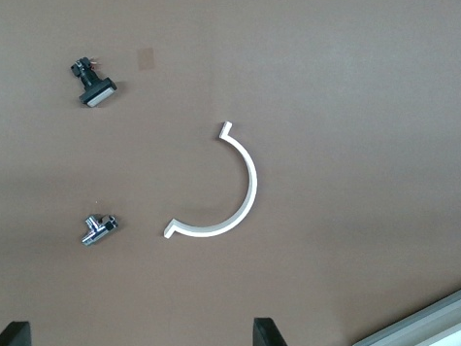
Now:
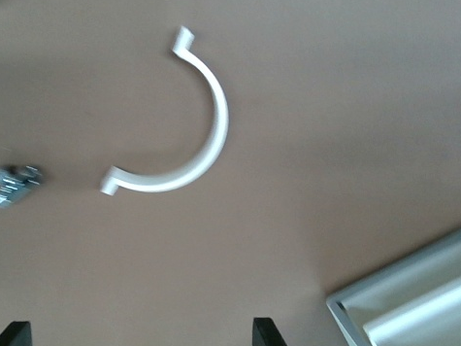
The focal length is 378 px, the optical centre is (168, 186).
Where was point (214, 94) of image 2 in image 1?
[248, 167]
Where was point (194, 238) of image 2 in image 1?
[232, 280]
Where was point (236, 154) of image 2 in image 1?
[265, 211]
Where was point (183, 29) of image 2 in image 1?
[227, 122]
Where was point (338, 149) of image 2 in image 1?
[346, 210]
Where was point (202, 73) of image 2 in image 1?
[239, 151]
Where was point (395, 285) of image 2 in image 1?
[410, 333]
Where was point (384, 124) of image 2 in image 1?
[382, 192]
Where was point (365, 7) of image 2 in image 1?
[355, 108]
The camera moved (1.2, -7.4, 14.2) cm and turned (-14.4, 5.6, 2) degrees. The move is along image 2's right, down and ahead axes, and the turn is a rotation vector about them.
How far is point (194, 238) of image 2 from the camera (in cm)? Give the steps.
Same point in image 1: (232, 280)
Lens distortion: small
With the camera's turn undone = (232, 280) rotated by (14.4, -5.6, -2) degrees = (195, 181)
Shift in y = 181 − 238 = -57 px
Pixels from centre = 181 − 186 = -5 px
Depth = (focal length × move down − pixels from centre × move ahead) / shift = (378 × (-7.4) − (-5) × 14.2) / (-57) = (-2797.2 − (-71)) / (-57) = -2726.2 / (-57) = 47.8 cm
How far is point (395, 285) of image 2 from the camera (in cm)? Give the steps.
Same point in image 1: (410, 333)
Lens distortion: small
With the camera's turn undone = (410, 333) rotated by (14.4, -5.6, -2) degrees = (352, 220)
Shift in y = 220 − 285 = -65 px
Pixels from centre = 220 − 186 = 34 px
Depth = (focal length × move down − pixels from centre × move ahead) / shift = (378 × (-7.4) − 34 × 14.2) / (-65) = (-2797.2 − 482.8) / (-65) = -3280 / (-65) = 50.5 cm
